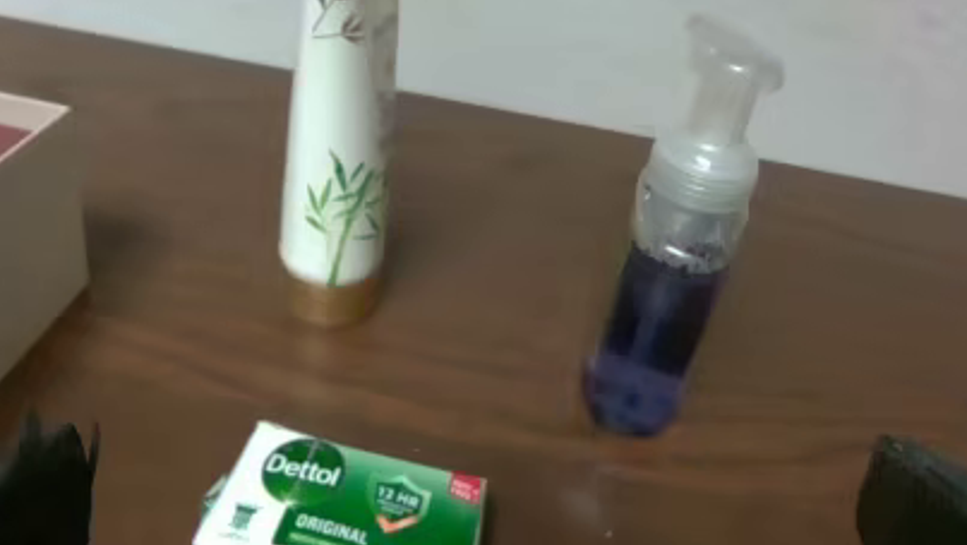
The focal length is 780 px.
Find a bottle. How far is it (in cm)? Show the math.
Position in the image: (701, 166)
Endpoints: (635, 216), (735, 248)
Apparent size = √((735 − 635)² + (248 − 216)²) = 105 px
True size ≈ 4.0 cm
Depth = focal length × true size ÷ apparent size = 780 × 4.0 ÷ 105 = 29.7 cm
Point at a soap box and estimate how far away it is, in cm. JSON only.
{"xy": [339, 534], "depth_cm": 24.3}
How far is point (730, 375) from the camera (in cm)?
38.4
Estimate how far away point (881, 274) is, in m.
0.49
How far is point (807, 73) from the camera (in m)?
0.58
